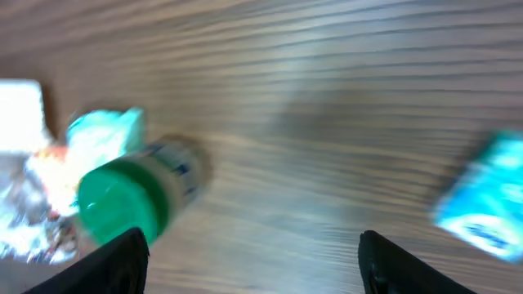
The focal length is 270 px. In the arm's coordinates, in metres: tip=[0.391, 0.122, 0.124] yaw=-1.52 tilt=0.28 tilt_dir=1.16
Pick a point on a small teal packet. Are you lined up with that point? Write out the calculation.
Small teal packet: at (480, 207)
Going straight down, the gripper lands at: (300, 142)
Gap right in the picture ≈ 0.113 m
Gap up in the picture ≈ -0.022 m
Picture right, in the arm's axes = (cos(yaw), sin(yaw)) = (cos(-1.52), sin(-1.52)) = (0.051, -0.999)
Picture up, in the arm's axes = (-sin(yaw), cos(yaw)) = (0.999, 0.051)
Move = gap right × picture right + gap up × picture up = 0.113 × (0.051, -0.999) + (-0.022) × (0.999, 0.051) = (-0.016, -0.114) m
New position = tip + move = (0.391, 0.122) + (-0.016, -0.114) = (0.375, 0.008) m
Distance to move = √((-0.016)² + (-0.114)²) = 0.115 m
Lined up (within 0.02 m)? 0.115 ≥ 0.02, so no
